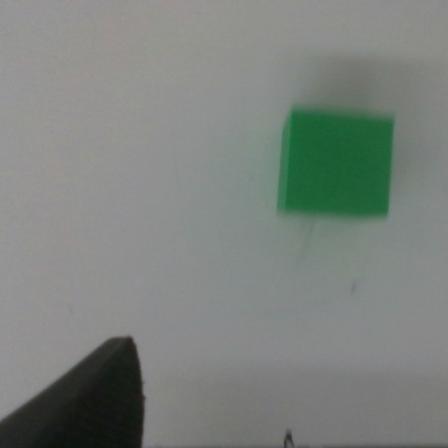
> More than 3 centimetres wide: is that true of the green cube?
Yes
